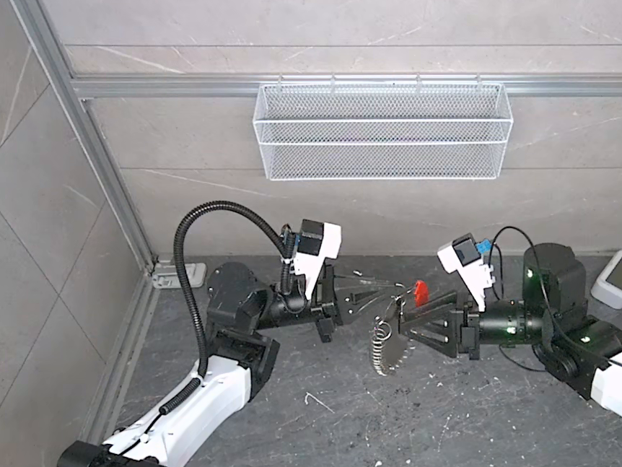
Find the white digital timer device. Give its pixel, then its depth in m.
(615, 286), 1.127 m
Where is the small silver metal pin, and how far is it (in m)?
(308, 394), 1.002 m
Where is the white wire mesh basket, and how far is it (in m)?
(299, 137), 0.963 m
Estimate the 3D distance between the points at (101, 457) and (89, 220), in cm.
73.3
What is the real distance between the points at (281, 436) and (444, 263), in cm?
49.0
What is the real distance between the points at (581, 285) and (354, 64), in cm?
58.5
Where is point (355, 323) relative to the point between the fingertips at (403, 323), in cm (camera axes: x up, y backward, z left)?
0.0, 2.0, 6.3
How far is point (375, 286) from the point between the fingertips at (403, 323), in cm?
7.6
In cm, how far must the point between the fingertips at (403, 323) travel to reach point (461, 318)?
9.2
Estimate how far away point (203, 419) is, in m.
0.545
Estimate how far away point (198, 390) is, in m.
0.559
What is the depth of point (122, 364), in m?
1.085
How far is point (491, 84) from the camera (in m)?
0.923
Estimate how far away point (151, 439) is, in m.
0.484
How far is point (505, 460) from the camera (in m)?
0.919
